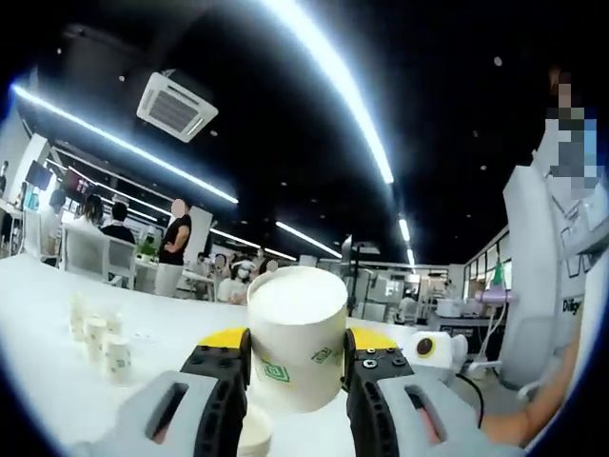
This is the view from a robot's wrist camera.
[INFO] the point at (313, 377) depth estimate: 96 mm.
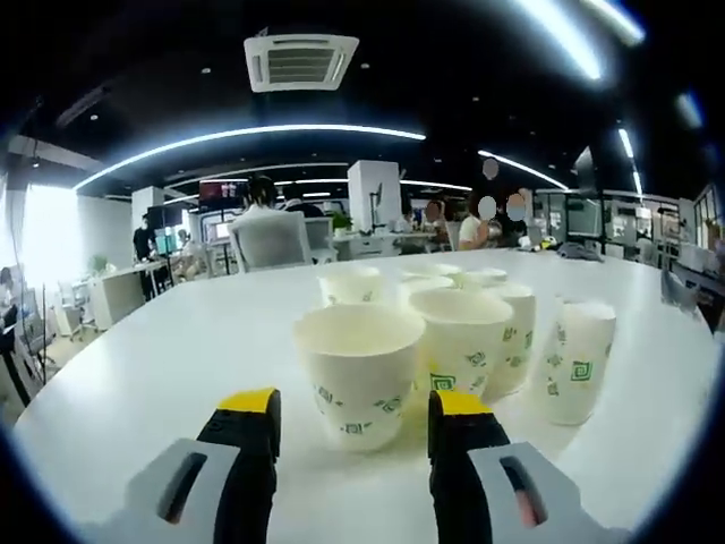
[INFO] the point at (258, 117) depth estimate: 2636 mm.
